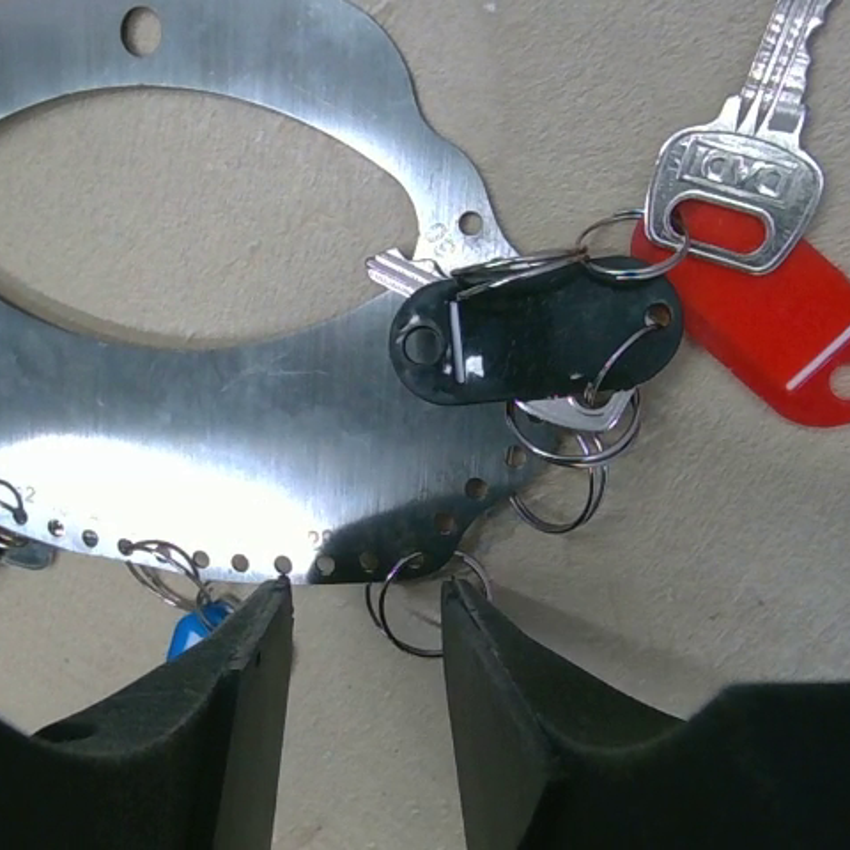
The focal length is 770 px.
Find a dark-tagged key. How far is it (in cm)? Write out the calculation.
Position in the image: (510, 344)
Edges: (389, 347), (682, 319)
Span in pixels = sqrt((682 - 389)^2 + (347 - 319)^2) = 294 px
Real span: about 4.9 cm
Depth = focal length * real span / span in pixels = 770 * 4.9 / 294 = 12.8 cm
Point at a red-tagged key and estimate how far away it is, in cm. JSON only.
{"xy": [797, 332], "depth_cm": 12.4}
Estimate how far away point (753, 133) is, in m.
0.120
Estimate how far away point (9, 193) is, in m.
0.170
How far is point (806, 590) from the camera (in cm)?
13.7
